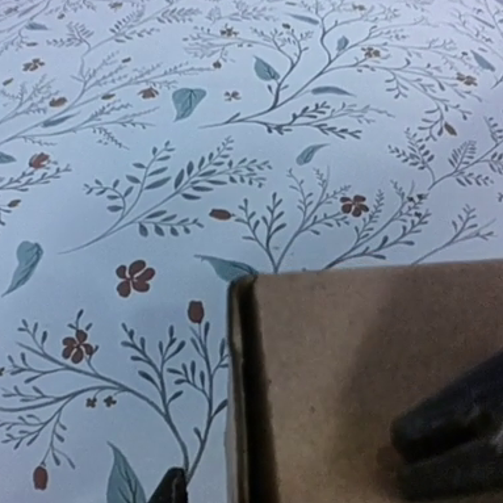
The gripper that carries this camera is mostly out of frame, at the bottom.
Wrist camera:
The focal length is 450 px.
**Question:** Before grasping the cardboard at (x=338, y=349), should you move the gripper right? (Y/N)
**Answer:** Y

**Question:** From the camera's perspective on the wrist, up or down to point at the cardboard at (x=338, y=349)? Answer in a sentence.
**Answer:** Go up.

